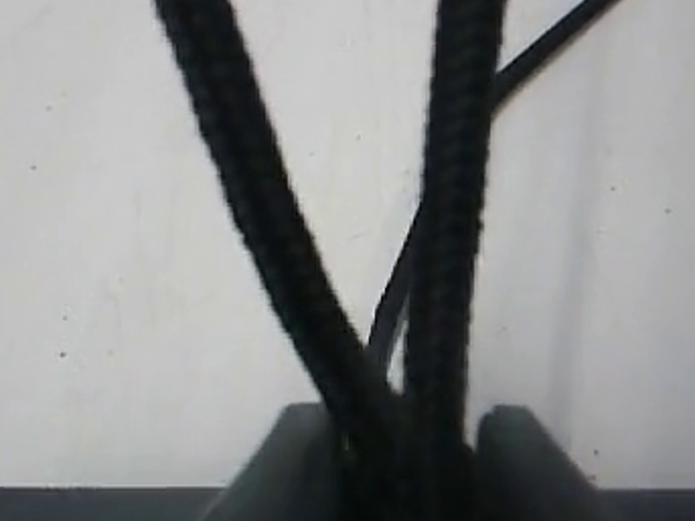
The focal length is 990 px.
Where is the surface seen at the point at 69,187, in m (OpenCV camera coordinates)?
(-0.089, -0.023, 0.329)

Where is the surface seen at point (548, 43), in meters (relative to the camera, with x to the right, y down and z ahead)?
(0.065, -0.070, 0.319)

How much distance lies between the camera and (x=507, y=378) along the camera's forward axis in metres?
0.262

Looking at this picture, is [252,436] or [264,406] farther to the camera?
[264,406]

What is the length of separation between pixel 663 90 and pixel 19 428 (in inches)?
8.40

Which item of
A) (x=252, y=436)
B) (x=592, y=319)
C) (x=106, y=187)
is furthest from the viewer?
(x=106, y=187)

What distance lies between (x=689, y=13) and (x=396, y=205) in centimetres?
11.8

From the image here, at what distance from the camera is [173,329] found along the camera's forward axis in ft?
0.954

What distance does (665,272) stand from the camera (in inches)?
10.61

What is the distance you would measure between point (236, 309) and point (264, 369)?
23 mm

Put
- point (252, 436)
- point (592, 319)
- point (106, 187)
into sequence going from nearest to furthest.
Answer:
point (252, 436) < point (592, 319) < point (106, 187)

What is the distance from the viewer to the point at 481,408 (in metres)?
0.258

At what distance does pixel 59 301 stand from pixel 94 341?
2.0cm

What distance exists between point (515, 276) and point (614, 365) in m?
0.039

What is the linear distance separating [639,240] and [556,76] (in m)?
0.068

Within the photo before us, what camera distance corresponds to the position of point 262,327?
0.936 feet

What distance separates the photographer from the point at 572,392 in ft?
0.839

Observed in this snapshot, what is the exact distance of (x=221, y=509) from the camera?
8.9cm

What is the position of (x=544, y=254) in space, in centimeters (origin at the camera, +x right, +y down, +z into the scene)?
(5.6, -0.2, 28.0)

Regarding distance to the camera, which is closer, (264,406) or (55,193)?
(264,406)

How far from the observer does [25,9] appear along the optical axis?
1.258 feet

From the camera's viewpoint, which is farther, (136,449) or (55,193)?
(55,193)

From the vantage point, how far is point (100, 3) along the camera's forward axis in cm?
37.8
